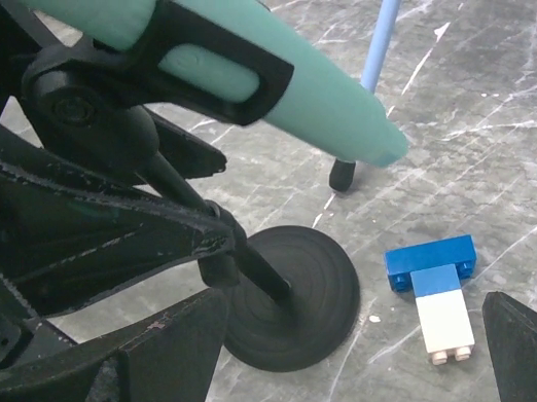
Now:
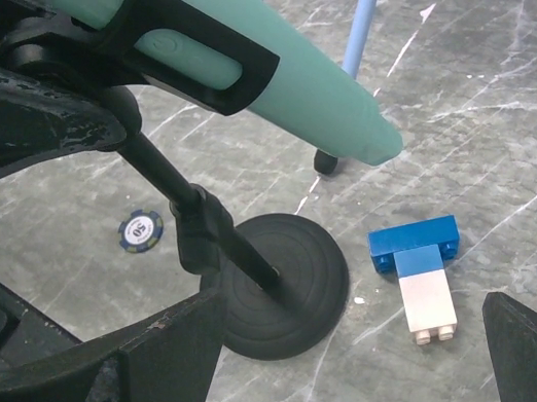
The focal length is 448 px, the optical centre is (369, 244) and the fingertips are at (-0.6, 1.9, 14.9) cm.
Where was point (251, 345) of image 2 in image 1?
[262, 357]
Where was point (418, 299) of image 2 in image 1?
[434, 319]
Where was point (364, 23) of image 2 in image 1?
[383, 42]
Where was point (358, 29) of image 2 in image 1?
[377, 48]
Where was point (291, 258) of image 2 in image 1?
[303, 270]
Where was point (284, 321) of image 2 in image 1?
[295, 334]
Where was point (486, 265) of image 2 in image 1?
[502, 285]
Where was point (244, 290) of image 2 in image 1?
[256, 302]
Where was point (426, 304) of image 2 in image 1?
[443, 324]
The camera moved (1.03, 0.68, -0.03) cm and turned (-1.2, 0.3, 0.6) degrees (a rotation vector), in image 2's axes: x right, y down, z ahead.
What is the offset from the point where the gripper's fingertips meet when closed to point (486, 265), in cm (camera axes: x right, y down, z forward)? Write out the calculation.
Match in image 1: (502, 285)
Lens distortion: small
Corrected for the turn = (502, 285) rotated by (1.2, -0.3, -0.6) degrees = (500, 274)
Shift in x = 500 − 486 = 14 px
Pixels from centre = 500 − 369 = 131 px
Depth = (focal length × move right − pixels from centre × move ahead) ÷ shift = (448 × 1.03 − 131 × (-0.03)) ÷ 14 = (461.44 − (-3.93)) ÷ 14 = 465.37 ÷ 14 = 33.2 cm
Right of the camera = (x − centre x) × depth ÷ focal length = (486 − 369) × 33.2 ÷ 448 = 8.7 cm
Down from the camera = (y − centre y) × depth ÷ focal length = (265 − 244) × 33.2 ÷ 448 = 1.6 cm
Offset = (right, down, depth) − fingertips = (8.7, 1.6, 33.2) − (-0.6, 1.9, 14.9) = (9.3, -0.3, 18.3) cm
Would the fingertips close on that exact spot? no
